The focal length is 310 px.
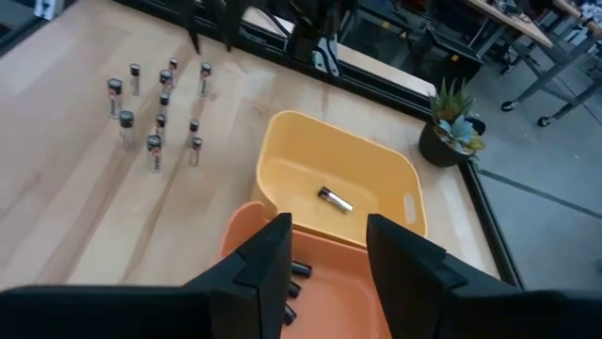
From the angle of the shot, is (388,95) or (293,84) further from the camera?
(388,95)

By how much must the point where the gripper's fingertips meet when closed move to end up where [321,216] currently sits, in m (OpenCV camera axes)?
(0.013, 0.038, 0.281)

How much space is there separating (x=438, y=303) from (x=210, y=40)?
565 millimetres

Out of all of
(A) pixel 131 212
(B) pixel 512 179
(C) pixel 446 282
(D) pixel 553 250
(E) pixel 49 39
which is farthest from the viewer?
(B) pixel 512 179

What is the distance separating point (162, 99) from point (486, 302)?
0.379 m

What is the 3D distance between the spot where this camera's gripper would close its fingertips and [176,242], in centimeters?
24.2

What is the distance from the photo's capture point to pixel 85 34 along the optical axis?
42.3 centimetres

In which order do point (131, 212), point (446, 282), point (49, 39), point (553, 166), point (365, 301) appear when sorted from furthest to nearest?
point (553, 166), point (49, 39), point (365, 301), point (131, 212), point (446, 282)

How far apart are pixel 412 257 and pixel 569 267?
257.9cm

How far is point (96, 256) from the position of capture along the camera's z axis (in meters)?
0.267

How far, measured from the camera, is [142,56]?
1.447 feet

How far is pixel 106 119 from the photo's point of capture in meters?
0.355

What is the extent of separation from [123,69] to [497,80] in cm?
421.8

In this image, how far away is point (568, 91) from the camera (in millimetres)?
3275

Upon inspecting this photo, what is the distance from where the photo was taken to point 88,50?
40.8 centimetres

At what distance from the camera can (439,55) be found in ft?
6.991

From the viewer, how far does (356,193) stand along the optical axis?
437mm

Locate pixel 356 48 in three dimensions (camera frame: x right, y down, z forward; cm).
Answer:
(39.2, -88.7, 218.5)

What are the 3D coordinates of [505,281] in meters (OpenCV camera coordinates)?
(0.300, 0.161, 0.446)

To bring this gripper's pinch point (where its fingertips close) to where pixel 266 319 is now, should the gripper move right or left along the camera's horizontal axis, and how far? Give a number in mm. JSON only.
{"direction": "left", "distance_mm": 18}

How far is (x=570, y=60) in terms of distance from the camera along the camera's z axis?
266.1cm

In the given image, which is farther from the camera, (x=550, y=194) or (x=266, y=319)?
(x=550, y=194)

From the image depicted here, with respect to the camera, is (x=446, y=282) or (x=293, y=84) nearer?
(x=446, y=282)

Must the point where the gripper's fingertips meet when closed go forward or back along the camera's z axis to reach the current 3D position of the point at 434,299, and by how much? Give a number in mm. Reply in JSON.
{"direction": "back", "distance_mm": 46}

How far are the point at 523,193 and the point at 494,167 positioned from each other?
274mm

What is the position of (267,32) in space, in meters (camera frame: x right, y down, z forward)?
(-0.066, -0.264, 0.574)

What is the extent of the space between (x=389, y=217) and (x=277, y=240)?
0.348m
